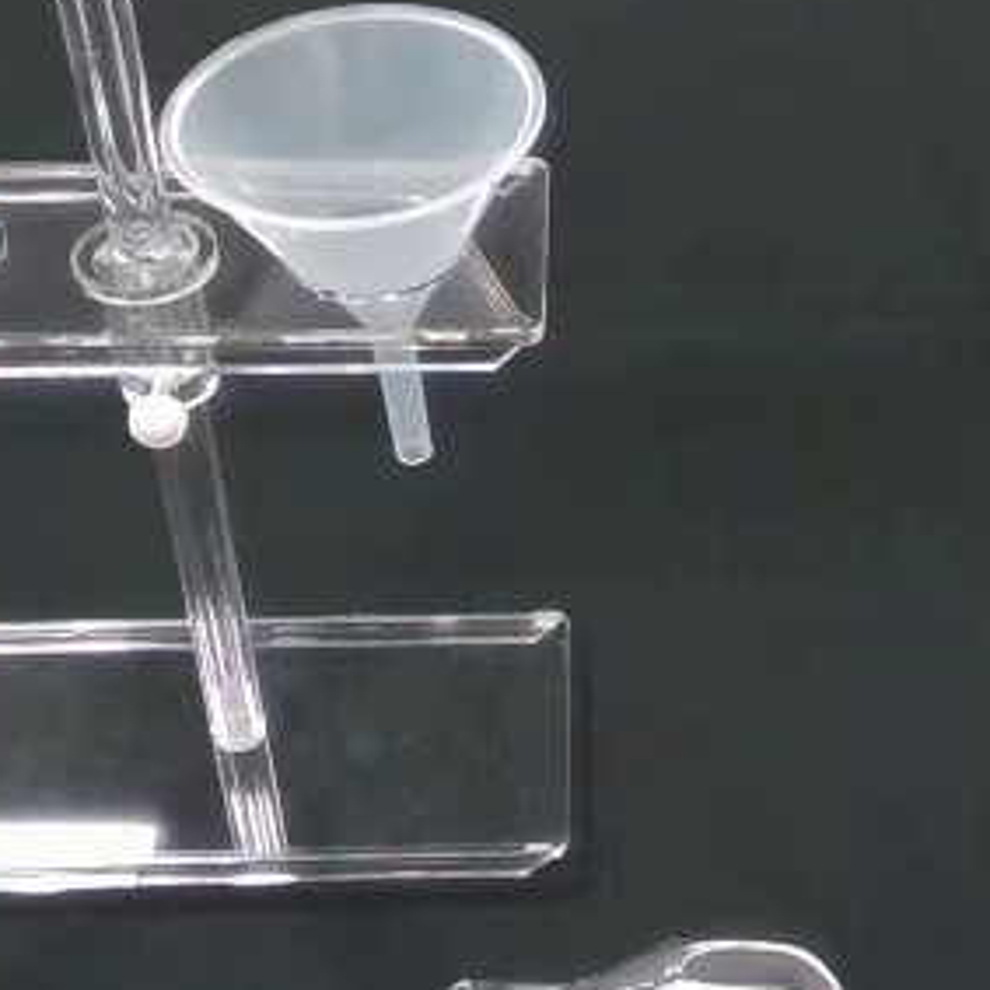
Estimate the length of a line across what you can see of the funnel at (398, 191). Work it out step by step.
Actual size ≈ 7.3 cm
Endpoints: (295, 275), (540, 78)
Size in the image = √((540 − 295)² + (275 − 78)²) = 314 px
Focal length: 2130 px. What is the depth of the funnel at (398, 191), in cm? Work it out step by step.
Depth = focal length × actual size ÷ size in the image = 2130 × 7.3 ÷ 314 = 49.5 cm
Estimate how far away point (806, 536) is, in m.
0.71
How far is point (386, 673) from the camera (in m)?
0.67
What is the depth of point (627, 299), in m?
0.81
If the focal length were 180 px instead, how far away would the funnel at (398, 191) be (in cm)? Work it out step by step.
Depth = focal length × actual size ÷ size in the image = 180 × 7.3 ÷ 314 = 4.2 cm
